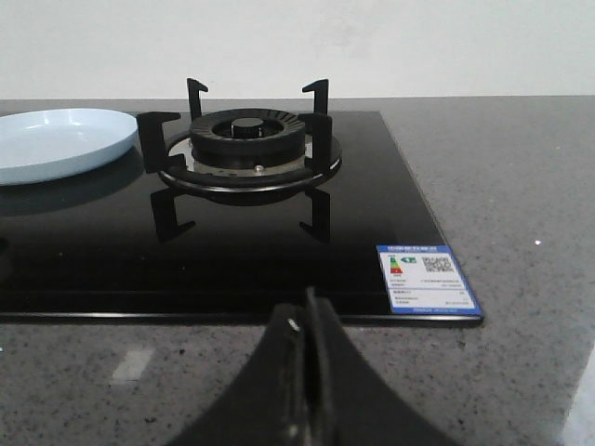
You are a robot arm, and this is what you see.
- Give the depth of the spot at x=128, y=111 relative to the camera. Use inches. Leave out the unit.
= 25.0
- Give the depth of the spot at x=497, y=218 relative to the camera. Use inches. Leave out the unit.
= 13.6
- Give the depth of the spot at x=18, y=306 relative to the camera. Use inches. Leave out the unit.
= 9.8
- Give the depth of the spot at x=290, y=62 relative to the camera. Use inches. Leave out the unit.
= 27.1
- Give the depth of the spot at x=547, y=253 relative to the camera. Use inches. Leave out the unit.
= 11.9
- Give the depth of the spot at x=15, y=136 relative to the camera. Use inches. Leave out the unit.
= 19.6
